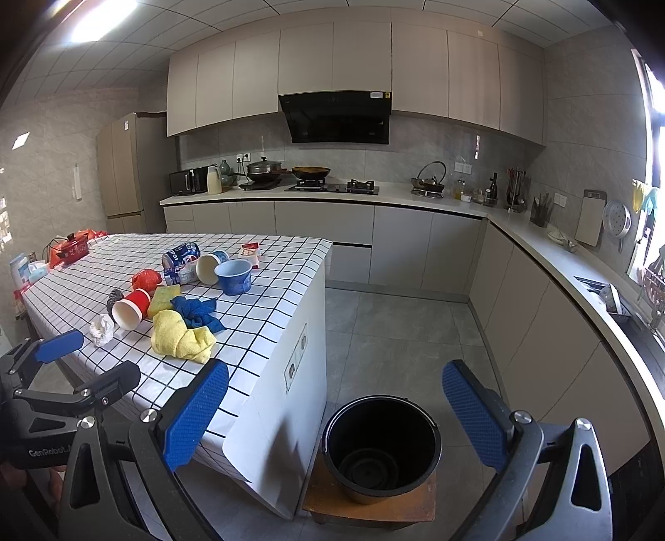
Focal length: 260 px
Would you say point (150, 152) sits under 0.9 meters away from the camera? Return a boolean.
False
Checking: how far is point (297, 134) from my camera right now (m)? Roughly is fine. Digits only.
1.9
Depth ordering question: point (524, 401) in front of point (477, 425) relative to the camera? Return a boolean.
False
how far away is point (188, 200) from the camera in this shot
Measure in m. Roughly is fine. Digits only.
1.9
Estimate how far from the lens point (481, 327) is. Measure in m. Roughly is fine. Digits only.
1.6
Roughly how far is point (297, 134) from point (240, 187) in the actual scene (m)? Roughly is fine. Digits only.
0.7
